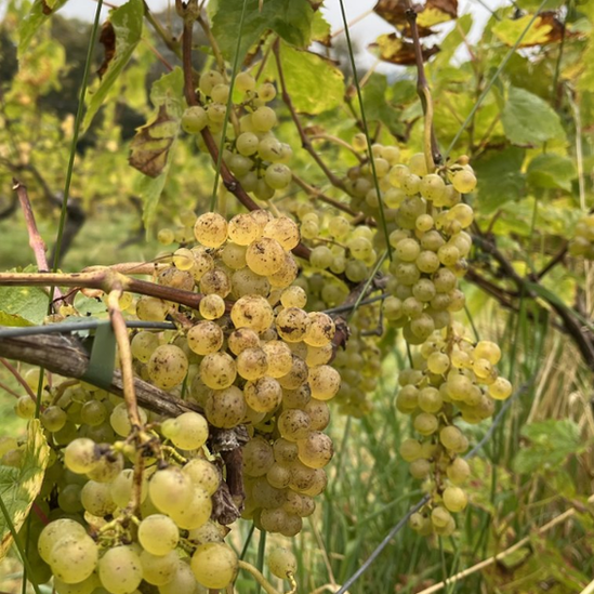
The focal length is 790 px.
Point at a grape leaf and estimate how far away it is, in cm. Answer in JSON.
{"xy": [308, 79], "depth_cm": 55.3}
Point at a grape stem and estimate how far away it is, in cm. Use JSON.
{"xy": [45, 279], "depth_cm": 25.0}
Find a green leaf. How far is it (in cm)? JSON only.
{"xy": [13, 500], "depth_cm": 29.5}
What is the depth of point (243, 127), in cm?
43.2
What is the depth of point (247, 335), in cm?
26.8
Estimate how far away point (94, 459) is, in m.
0.218
